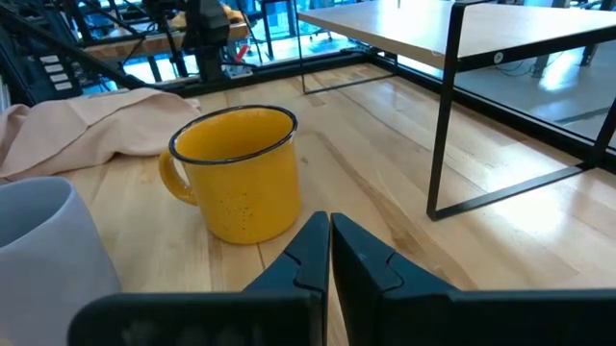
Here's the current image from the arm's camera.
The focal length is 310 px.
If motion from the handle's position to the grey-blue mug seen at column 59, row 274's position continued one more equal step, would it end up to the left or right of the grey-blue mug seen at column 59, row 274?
left

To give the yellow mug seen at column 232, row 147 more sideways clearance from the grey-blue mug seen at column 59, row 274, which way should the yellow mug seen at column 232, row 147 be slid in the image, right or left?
right

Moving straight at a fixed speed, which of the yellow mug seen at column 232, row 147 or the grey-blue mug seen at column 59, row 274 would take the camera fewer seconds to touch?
the grey-blue mug

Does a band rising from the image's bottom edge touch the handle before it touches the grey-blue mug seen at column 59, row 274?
no

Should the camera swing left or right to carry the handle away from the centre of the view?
right

